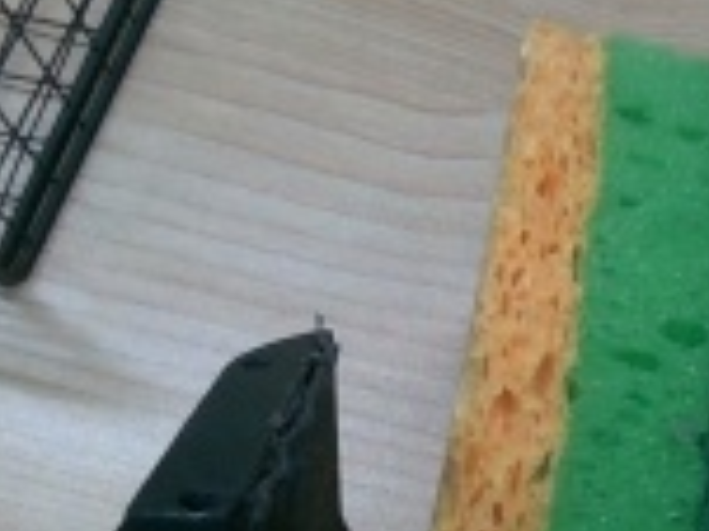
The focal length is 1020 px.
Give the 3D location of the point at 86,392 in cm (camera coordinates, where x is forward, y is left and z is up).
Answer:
(19.2, 4.8, -2.3)

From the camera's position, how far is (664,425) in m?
0.08

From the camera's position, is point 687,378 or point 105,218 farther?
point 105,218

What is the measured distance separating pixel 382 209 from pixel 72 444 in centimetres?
7.1

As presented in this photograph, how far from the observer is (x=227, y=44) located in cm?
21.8

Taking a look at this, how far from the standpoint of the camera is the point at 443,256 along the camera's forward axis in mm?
195

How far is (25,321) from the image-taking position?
0.20 meters

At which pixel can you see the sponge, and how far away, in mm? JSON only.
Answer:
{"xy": [617, 462], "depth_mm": 78}

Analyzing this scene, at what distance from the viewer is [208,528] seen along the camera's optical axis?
0.235 feet

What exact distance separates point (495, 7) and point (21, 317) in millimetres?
113

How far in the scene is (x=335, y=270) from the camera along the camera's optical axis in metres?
0.20

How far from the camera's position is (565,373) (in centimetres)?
8.1

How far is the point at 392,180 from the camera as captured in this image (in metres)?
0.20

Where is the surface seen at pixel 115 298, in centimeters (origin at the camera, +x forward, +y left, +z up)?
(19.9, 4.4, -0.7)

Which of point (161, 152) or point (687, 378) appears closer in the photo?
point (687, 378)

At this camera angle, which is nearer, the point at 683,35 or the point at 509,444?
the point at 509,444

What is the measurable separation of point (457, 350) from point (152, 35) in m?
0.09
